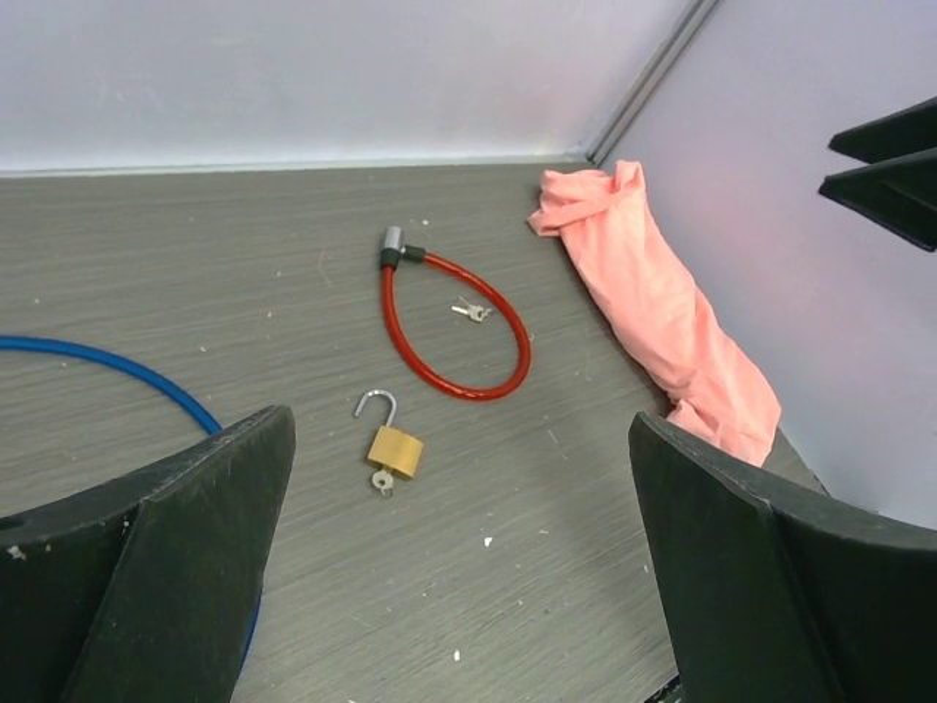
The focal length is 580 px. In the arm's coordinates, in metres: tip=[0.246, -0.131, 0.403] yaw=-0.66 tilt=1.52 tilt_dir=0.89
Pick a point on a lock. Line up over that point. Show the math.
Lock: at (396, 453)
Where the gripper would land: (277, 654)
Error right in the picture: about 0.074 m
Error up in the picture: about 0.178 m
Picture right, in the arm's axes = (cos(yaw), sin(yaw)) = (cos(-0.66), sin(-0.66)) = (0.790, -0.613)
Picture up, in the arm's axes = (-sin(yaw), cos(yaw)) = (0.613, 0.790)
Move = error right * picture right + error up * picture up = 0.074 * (0.790, -0.613) + 0.178 * (0.613, 0.790) = (0.168, 0.095) m
Target = tip + move = (0.246, -0.131) + (0.168, 0.095) = (0.414, -0.036) m
Distance to move = sqrt(0.168^2 + 0.095^2) = 0.193 m
Lined up already (within 0.02 m)? 0.193 >= 0.02, so no
